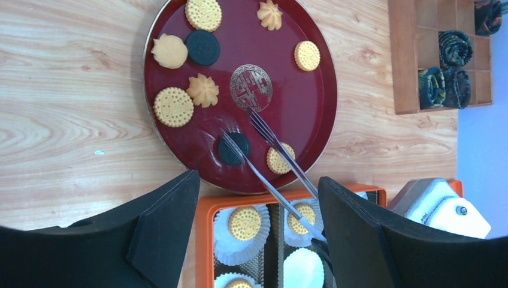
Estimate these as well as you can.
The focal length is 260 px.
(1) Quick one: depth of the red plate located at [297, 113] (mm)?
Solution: Depth: 422 millimetres.
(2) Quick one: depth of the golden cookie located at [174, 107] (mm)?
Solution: Depth: 318 millimetres.
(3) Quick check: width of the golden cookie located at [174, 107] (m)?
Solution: Around 0.047 metres across.
